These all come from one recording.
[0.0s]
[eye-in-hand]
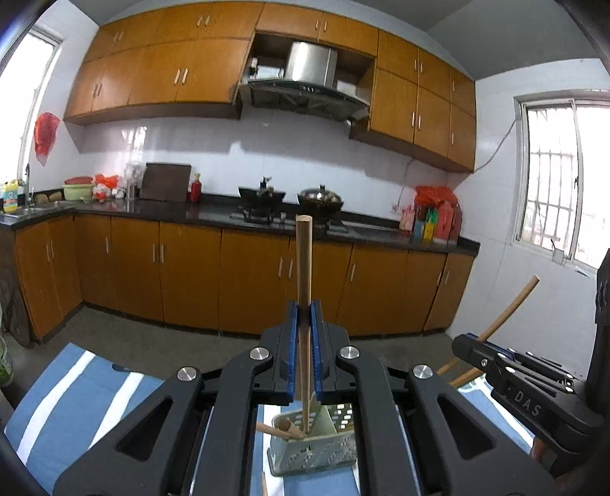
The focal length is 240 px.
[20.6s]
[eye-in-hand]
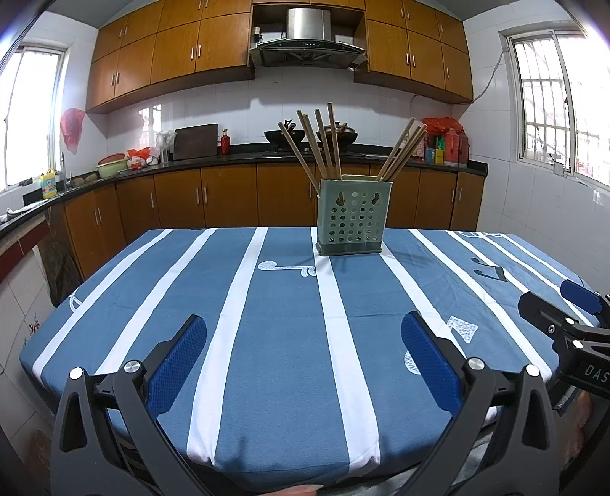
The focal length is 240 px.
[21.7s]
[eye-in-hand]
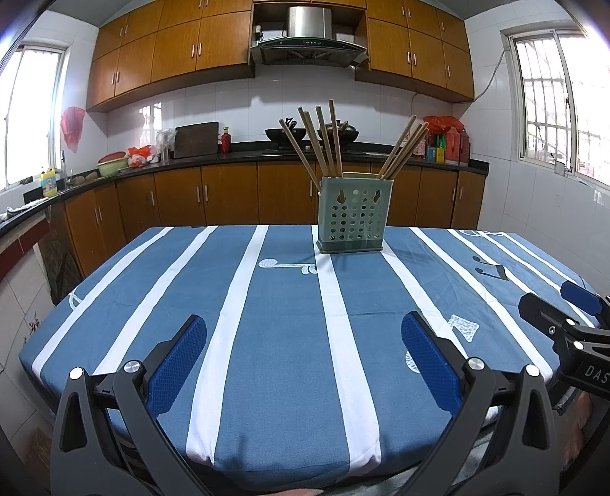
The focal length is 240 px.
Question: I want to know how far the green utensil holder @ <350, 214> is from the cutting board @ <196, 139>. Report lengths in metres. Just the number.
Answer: 1.88

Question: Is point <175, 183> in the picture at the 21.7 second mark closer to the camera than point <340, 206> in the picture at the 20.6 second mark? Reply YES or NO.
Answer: NO

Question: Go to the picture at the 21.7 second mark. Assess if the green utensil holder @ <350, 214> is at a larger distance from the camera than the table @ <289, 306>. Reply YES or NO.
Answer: YES

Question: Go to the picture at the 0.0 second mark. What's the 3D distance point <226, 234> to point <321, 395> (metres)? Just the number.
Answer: 1.25

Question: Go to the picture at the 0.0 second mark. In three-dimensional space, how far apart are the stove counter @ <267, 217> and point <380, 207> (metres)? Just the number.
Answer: 1.04

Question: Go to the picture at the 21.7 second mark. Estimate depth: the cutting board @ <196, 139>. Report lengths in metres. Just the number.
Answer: 1.73

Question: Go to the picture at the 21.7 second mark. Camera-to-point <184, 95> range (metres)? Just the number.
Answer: 1.58

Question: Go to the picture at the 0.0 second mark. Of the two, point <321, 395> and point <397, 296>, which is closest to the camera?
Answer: point <321, 395>

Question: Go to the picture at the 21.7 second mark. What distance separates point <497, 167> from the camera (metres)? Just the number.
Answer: 1.40

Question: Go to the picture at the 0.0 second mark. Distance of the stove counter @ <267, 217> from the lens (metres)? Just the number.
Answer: 1.41

